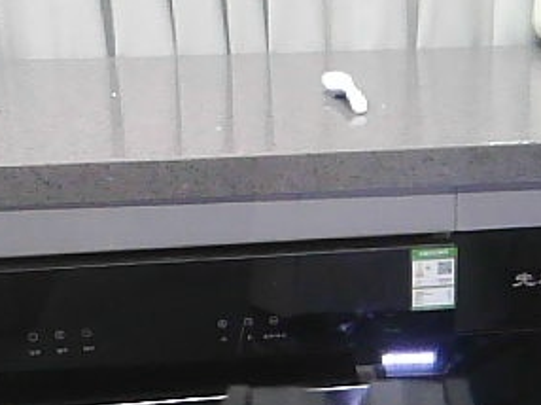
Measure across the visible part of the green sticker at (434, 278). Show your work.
Real size ≈ 6.5 cm
Edge pixels: (434, 246), (434, 309)
Apparent size = 309 − 246 = 63 px
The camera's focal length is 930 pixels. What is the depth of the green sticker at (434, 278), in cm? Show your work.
Distance = focal length × real size / apparent size = 930 × 6.5 / 63 = 96.0 cm
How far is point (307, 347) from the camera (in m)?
0.93
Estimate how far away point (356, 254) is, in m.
0.90
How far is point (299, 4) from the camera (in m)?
1.45
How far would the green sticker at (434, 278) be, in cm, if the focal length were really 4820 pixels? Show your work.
Distance = focal length × real size / apparent size = 4820 × 6.5 / 63 = 497.3 cm
